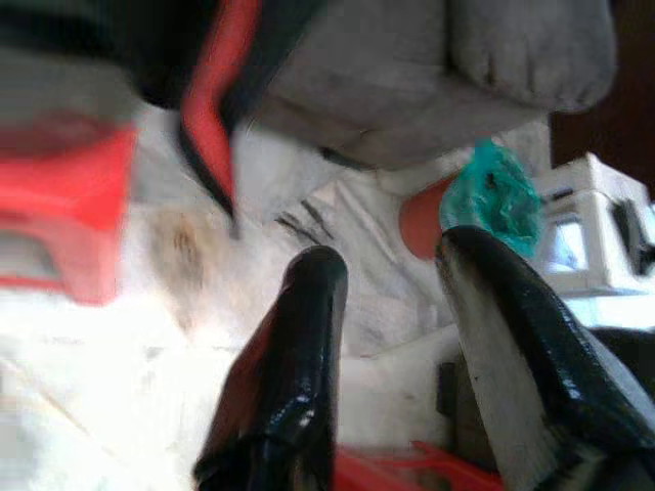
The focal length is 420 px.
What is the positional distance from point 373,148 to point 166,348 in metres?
0.540

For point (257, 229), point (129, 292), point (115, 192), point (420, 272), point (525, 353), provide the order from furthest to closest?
point (420, 272) > point (257, 229) > point (129, 292) > point (115, 192) > point (525, 353)

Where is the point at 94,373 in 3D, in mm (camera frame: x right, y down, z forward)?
(-365, 208, 637)

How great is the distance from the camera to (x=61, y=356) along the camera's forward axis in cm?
62.1

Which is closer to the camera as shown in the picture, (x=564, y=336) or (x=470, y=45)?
(x=564, y=336)

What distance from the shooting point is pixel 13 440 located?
56.8 centimetres

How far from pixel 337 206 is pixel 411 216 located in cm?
17.7

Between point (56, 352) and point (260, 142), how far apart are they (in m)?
0.513

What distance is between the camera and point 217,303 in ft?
2.483

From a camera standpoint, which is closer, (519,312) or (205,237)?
(519,312)

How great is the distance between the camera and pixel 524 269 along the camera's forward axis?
0.254 feet

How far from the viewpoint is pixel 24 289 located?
0.590 metres

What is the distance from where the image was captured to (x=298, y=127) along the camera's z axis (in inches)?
31.94

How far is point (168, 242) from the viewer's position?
0.723 meters

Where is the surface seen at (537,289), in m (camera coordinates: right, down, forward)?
(0.037, 0.009, 0.072)

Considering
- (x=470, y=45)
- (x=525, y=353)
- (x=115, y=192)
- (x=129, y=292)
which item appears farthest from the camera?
(x=129, y=292)

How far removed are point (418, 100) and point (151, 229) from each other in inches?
19.56

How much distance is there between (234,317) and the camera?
2.525 ft

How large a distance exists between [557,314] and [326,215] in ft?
2.780

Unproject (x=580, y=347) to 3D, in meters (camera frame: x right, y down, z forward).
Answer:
(0.038, 0.016, 0.062)

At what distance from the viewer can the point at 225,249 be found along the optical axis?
0.779 meters

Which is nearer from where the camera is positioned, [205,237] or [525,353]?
[525,353]

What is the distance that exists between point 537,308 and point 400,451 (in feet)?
3.132
